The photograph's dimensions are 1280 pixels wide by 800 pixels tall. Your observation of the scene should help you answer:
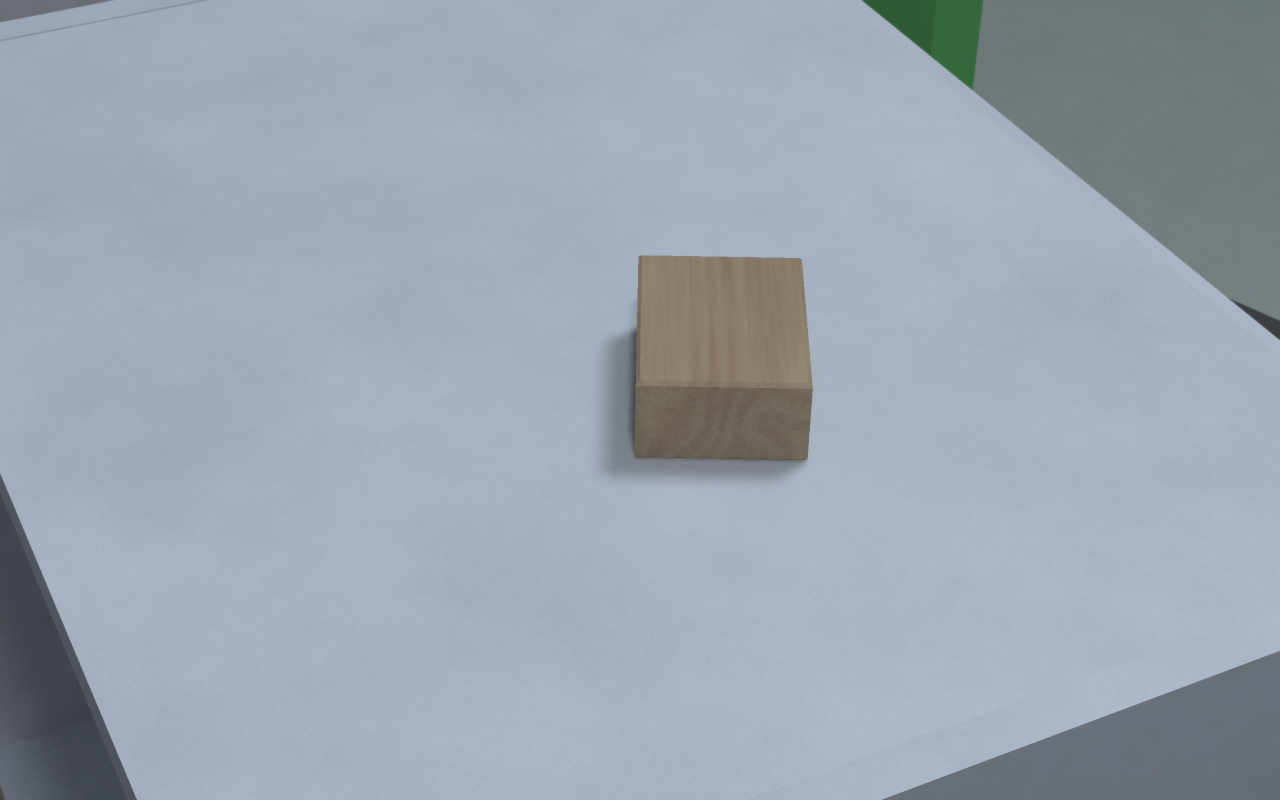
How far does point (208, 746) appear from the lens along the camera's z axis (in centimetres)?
37.2

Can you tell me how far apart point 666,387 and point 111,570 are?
0.108 m

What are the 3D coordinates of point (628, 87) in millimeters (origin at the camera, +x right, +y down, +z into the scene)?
(-3, -78, 553)

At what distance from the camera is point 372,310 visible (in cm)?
47.5

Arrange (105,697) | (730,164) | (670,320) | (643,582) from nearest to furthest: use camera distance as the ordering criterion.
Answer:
(105,697), (643,582), (670,320), (730,164)

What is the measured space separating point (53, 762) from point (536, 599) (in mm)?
342

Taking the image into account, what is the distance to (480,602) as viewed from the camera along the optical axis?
40.2 centimetres

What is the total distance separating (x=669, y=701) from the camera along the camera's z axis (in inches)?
15.05

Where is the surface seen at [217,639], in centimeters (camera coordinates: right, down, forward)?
(-7.4, 4.2, 39.3)

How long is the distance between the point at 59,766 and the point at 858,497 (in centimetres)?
35.8

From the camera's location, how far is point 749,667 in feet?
1.277

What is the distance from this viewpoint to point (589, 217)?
1.658 ft

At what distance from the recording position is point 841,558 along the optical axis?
1.354 feet

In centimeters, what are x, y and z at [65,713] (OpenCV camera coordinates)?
(-18.1, 9.9, 70.2)

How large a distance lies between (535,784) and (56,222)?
20.4cm

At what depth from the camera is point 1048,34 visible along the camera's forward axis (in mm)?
2692

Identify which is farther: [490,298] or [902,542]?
[490,298]

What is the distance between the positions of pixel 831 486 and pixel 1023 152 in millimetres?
138

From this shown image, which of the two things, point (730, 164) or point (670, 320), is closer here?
point (670, 320)

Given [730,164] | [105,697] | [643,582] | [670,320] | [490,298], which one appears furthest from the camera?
[730,164]

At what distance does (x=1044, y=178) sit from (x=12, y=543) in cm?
32.4

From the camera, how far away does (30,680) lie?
27.09 inches
